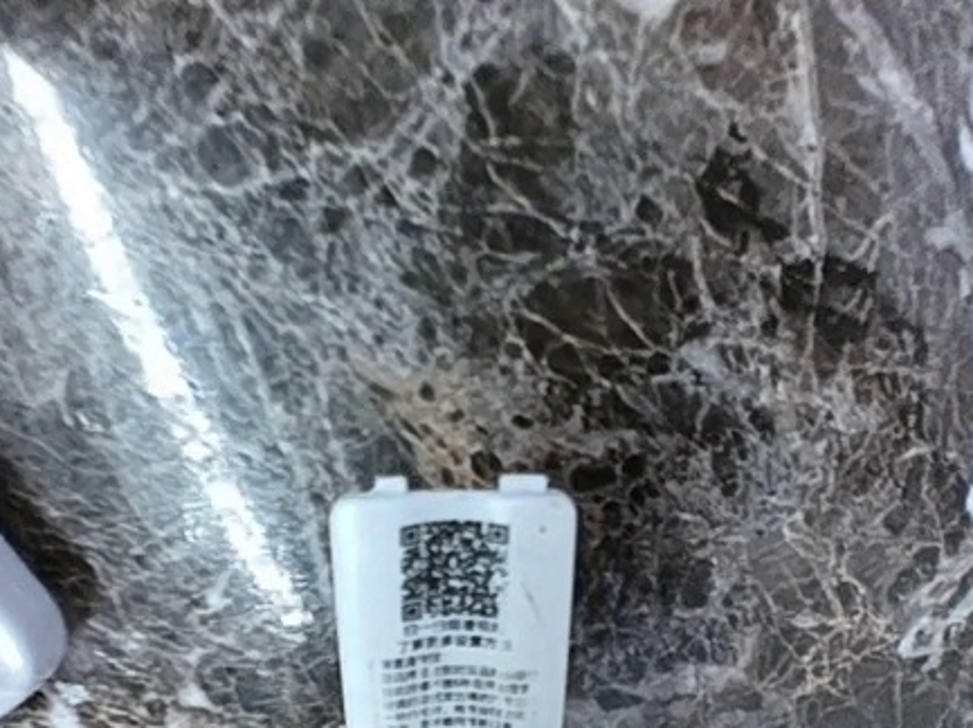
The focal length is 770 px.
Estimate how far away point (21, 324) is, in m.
0.098
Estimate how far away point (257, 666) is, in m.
0.114
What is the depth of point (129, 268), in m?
0.095
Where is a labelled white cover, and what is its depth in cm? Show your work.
Position in the image: (452, 681)
Opposite edges: (343, 695), (565, 692)
Span in pixels = √((565 − 343)² + (695 − 692)²) = 222 px
Real span ≈ 2.4 cm
Depth = focal length × real span / span in pixels = 770 × 2.4 / 222 = 8.3 cm
